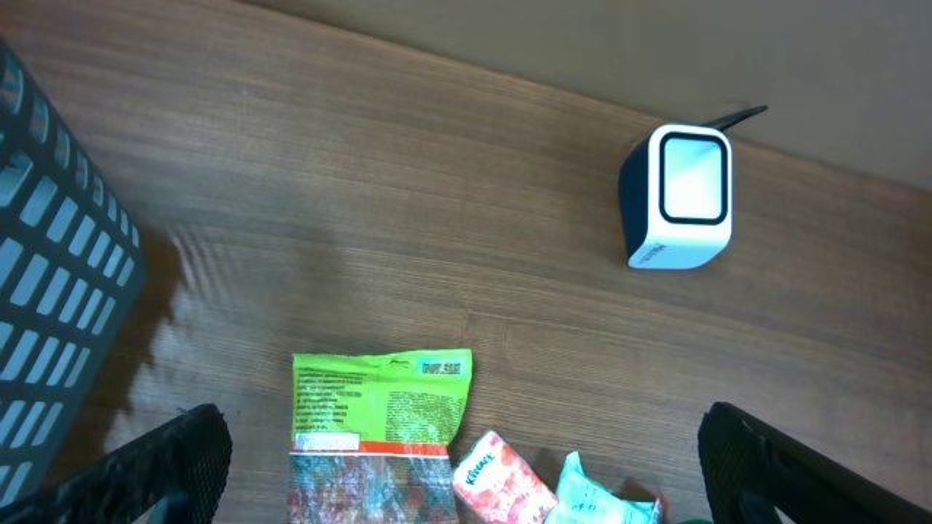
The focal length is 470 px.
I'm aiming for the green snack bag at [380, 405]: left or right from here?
left
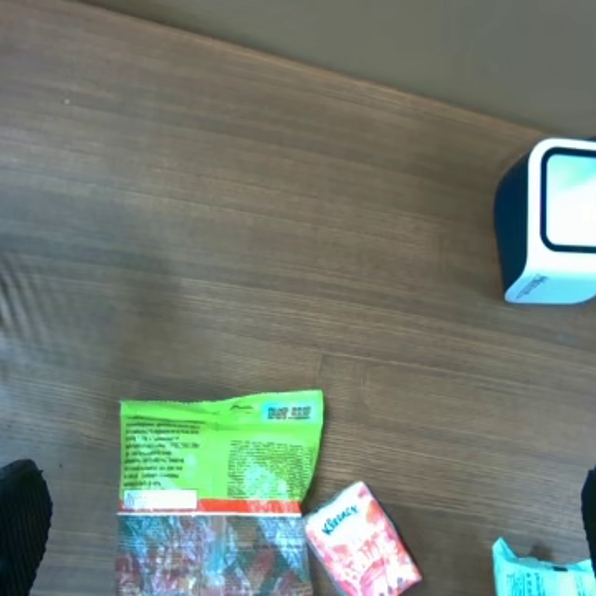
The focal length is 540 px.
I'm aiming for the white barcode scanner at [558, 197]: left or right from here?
right
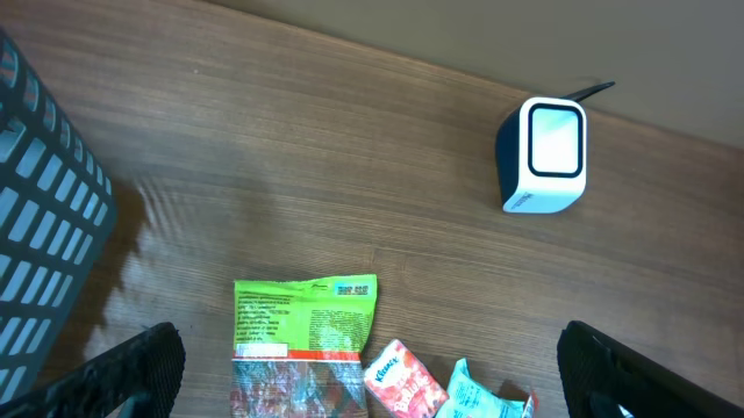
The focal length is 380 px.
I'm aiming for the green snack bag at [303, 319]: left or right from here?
left
